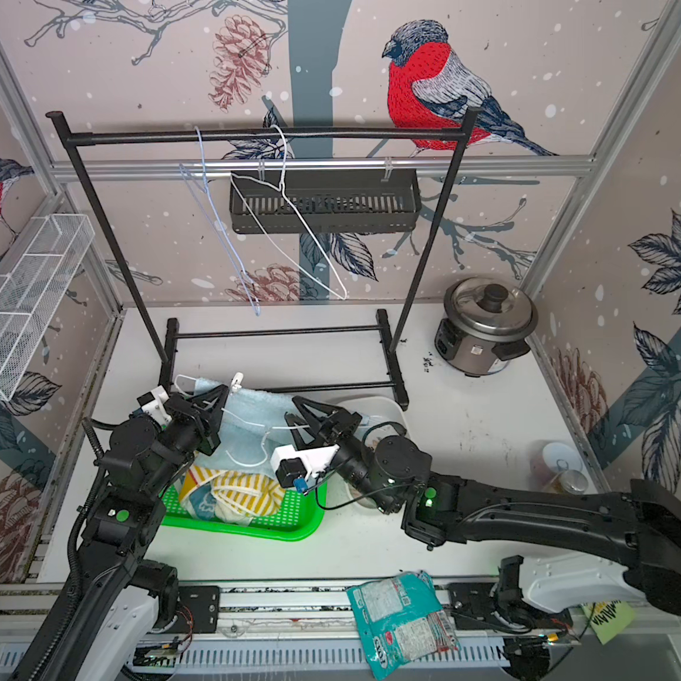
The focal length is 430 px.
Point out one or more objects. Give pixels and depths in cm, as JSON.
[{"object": "yellow striped towel", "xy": [248, 495], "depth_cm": 81.9}, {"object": "teal snack packet", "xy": [402, 620], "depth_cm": 70.7}, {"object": "black clothes rack", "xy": [260, 122], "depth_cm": 91.2}, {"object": "silver rice cooker", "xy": [488, 321], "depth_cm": 94.5}, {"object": "yellow green packet", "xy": [609, 619], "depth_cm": 73.0}]
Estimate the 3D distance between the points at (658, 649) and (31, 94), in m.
1.522
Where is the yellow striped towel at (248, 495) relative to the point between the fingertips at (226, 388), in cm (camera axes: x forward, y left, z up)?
9.1, -2.6, -21.7
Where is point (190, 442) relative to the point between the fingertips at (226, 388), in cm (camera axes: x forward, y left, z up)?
-9.0, 4.0, -7.0
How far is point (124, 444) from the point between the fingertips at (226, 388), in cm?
21.9
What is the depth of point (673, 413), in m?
0.753
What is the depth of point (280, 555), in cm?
80.9
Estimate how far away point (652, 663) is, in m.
0.705
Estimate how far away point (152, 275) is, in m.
1.217
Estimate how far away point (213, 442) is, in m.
0.674
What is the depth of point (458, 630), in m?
0.726
